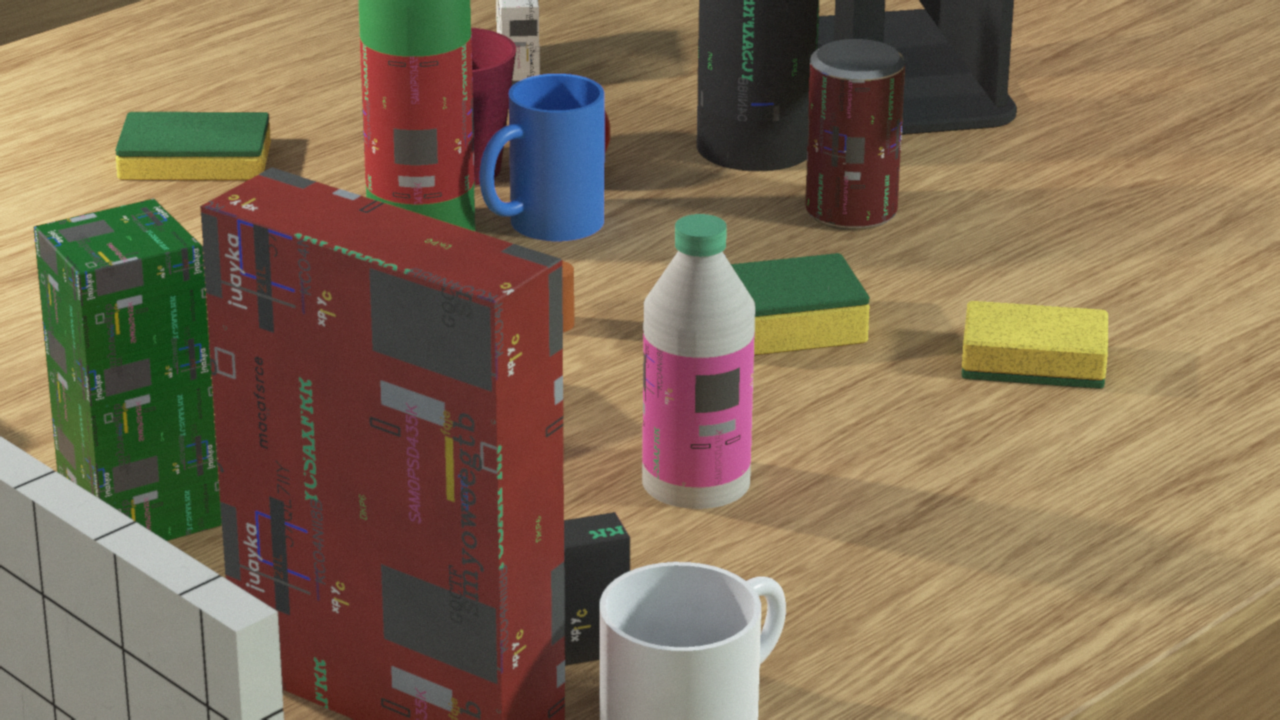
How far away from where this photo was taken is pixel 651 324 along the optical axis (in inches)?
71.58

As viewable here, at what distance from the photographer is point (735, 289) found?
1.813 meters

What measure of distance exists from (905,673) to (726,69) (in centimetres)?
66.5

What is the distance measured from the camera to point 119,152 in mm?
2244

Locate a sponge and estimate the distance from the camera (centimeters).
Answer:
[805, 303], 201.9 centimeters

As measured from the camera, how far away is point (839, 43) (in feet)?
7.144

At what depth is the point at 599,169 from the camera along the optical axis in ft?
7.115

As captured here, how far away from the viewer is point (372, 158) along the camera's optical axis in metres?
2.133

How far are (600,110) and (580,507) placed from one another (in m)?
0.390

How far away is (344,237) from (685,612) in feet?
0.958

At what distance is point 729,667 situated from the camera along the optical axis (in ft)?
5.249

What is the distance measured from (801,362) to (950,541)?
0.233 m

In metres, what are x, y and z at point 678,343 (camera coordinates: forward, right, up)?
(1.808, 0.022, 0.010)

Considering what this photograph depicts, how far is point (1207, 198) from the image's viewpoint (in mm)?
2243

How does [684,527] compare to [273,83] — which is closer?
[684,527]

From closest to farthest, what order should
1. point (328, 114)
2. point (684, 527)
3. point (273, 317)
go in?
point (273, 317) < point (684, 527) < point (328, 114)

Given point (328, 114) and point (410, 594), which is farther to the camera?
point (328, 114)

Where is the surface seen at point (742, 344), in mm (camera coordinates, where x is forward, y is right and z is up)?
(1820, 60, 9)
